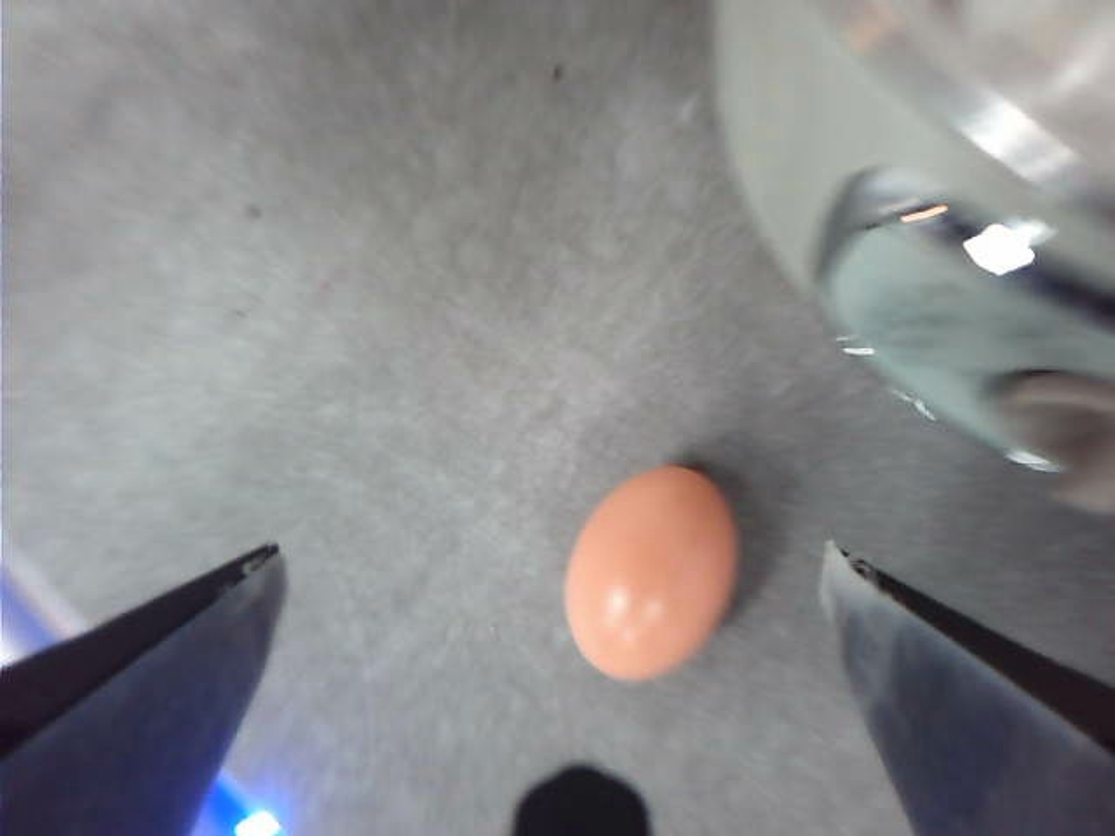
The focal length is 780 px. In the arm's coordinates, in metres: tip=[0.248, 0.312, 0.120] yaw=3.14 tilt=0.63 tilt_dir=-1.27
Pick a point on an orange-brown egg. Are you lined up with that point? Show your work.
Orange-brown egg: at (654, 573)
Going straight down, the gripper lands at: (629, 578)
Gap right in the picture ≈ 0.006 m
Gap up in the picture ≈ 0.002 m
Picture right, in the arm's axes = (cos(yaw), sin(yaw)) = (cos(3.14), sin(3.14)) = (-1.000, 0.002)
Picture up, in the arm's axes = (-sin(yaw), cos(yaw)) = (-0.002, -1.000)
Move = gap right * picture right + gap up * picture up = 0.006 * (-1.000, 0.002) + 0.002 * (-0.002, -1.000) = (-0.006, -0.002) m
New position = tip + move = (0.248, 0.312) + (-0.006, -0.002) = (0.242, 0.310) m
Length of the move = sqrt((-0.006)^2 + (-0.002)^2) = 0.006 m
Lined up (within 0.02 m)? 0.006 < 0.02, so yes
